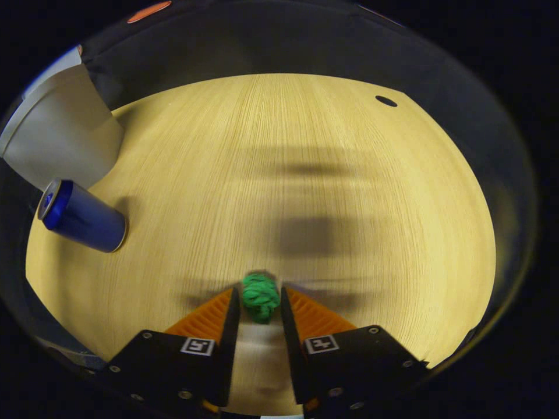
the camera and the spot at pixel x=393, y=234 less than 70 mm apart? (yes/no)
No.
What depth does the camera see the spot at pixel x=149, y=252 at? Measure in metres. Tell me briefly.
In this image, the depth of the spot at pixel x=149, y=252 is roughly 0.165 m.
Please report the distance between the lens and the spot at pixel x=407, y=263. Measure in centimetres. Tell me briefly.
Measured from the camera, the spot at pixel x=407, y=263 is 16.3 cm away.
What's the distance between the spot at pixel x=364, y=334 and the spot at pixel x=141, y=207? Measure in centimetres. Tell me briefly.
Between the spot at pixel x=364, y=334 and the spot at pixel x=141, y=207, the distance is 26.8 cm.
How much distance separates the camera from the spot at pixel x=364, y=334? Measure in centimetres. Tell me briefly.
Looking through the camera, the spot at pixel x=364, y=334 is about 7.0 cm away.
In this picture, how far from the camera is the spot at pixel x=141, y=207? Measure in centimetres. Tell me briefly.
The camera sees the spot at pixel x=141, y=207 at a depth of 19.3 cm.
